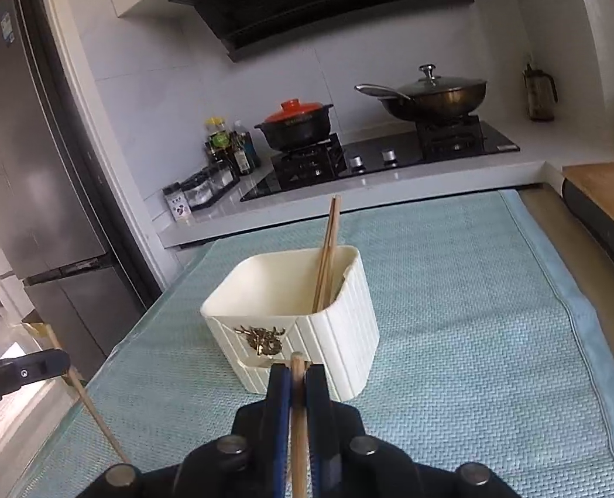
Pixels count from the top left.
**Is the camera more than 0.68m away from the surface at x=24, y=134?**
Yep

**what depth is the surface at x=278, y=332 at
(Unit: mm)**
333mm

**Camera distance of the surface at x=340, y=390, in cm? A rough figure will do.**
36cm

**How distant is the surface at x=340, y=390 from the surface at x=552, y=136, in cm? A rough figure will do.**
90cm

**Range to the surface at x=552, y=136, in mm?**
783mm

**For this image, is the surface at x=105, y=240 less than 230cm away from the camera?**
Yep

